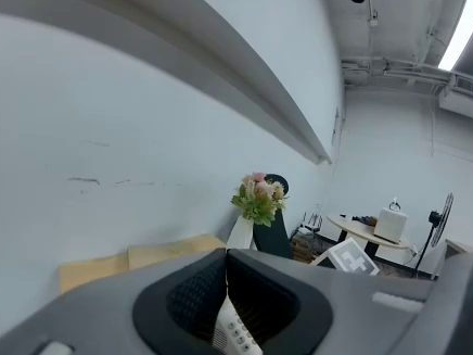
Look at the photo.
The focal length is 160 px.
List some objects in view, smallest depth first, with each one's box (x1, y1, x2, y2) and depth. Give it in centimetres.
white box: [311, 237, 380, 276]; 17.3 cm
flower bouquet: [231, 173, 286, 227]; 47.3 cm
white vase: [227, 216, 254, 249]; 49.4 cm
black chair: [253, 174, 293, 259]; 89.7 cm
round wooden table: [328, 215, 408, 258]; 139.0 cm

